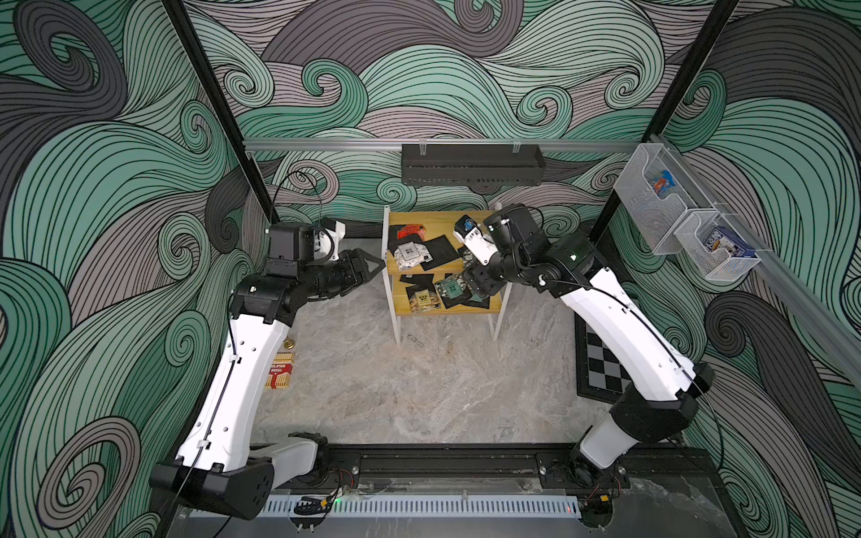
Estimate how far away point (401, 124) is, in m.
0.956
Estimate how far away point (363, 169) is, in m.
1.066
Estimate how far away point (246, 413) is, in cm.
40.4
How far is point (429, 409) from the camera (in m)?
0.842
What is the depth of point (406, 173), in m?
0.904
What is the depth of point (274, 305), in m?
0.438
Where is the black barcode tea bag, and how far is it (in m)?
(421, 284), 0.901 m
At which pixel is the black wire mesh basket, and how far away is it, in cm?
(427, 164), 97.1 cm
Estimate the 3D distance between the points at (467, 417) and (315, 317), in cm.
53.7
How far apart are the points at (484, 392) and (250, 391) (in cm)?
62.4
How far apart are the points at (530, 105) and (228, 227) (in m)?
0.922
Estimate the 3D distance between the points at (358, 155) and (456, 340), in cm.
65.2
